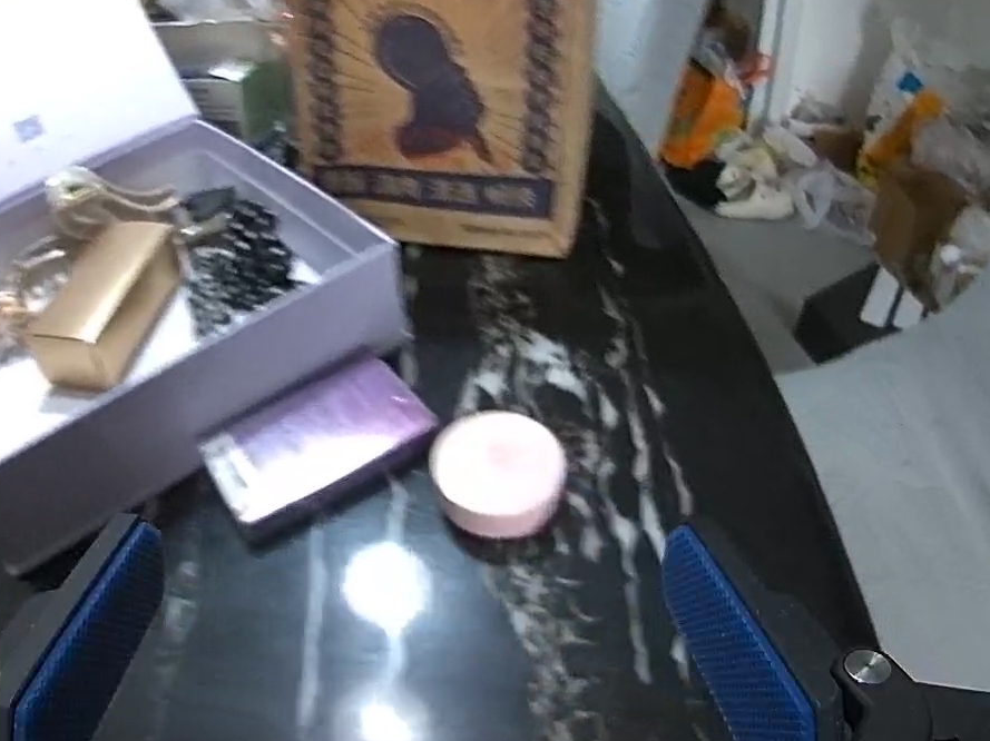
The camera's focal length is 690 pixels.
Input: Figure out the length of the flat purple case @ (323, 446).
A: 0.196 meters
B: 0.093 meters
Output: B
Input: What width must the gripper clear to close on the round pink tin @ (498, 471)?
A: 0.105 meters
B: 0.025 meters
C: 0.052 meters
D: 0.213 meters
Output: C
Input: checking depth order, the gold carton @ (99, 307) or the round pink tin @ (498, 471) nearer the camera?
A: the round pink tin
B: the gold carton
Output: A
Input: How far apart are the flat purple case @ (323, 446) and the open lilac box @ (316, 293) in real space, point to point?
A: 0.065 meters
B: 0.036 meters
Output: A
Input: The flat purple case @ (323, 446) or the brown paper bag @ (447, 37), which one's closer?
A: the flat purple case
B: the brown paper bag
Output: A
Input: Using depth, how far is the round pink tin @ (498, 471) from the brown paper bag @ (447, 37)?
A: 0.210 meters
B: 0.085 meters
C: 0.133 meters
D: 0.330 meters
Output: A
